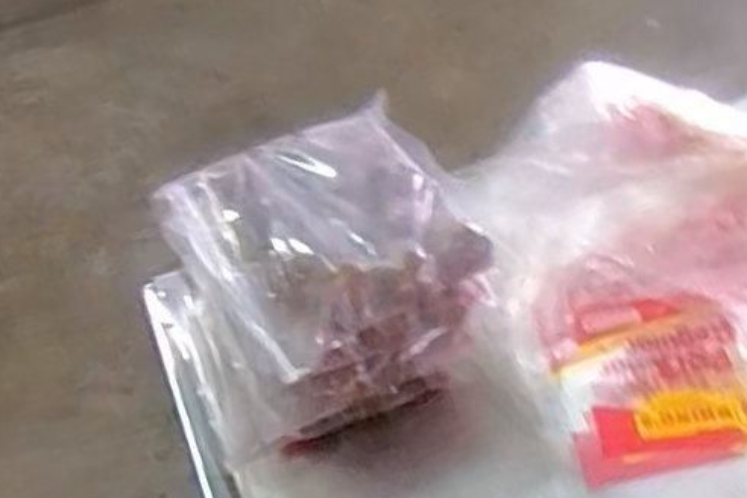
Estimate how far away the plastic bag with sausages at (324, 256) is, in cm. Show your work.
Endpoints: (209, 359), (492, 244)
True size ≈ 17.0 cm
Apparent size = sqrt((492 - 209)^2 + (359 - 244)^2) = 305 px
Focal length ≈ 950 px
Depth = focal length * true size / apparent size = 950 * 17.0 / 305 = 53.0 cm
